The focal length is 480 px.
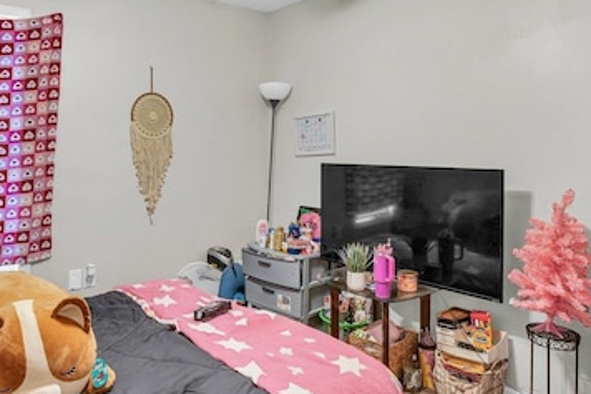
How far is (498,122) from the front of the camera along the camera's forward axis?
9.08 ft

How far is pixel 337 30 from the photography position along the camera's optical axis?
140 inches

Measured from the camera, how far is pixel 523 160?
106 inches

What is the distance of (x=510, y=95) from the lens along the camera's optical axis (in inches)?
106

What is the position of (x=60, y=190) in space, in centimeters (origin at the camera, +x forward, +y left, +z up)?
(306, 156, 5)

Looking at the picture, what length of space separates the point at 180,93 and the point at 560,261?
2667 millimetres

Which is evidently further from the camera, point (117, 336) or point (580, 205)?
point (580, 205)

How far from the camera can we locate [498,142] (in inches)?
109

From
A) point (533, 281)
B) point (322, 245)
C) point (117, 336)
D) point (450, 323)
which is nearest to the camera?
point (117, 336)

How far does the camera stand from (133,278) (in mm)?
3460

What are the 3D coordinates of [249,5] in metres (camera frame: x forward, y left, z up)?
(3.90, 0.39, 1.62)

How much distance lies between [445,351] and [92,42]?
290cm

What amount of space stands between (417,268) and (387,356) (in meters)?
0.51

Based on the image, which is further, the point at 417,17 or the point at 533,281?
the point at 417,17

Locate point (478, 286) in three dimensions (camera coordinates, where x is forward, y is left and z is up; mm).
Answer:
(2630, -923, -442)

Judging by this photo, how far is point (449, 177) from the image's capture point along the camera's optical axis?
107 inches

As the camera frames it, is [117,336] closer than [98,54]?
Yes

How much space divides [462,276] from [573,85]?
1.11 m

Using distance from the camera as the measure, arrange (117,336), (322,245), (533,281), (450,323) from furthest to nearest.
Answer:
(322,245)
(450,323)
(533,281)
(117,336)

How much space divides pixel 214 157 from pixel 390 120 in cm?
144

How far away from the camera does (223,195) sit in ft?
13.0

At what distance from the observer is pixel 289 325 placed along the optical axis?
6.99ft

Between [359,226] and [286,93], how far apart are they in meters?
1.35
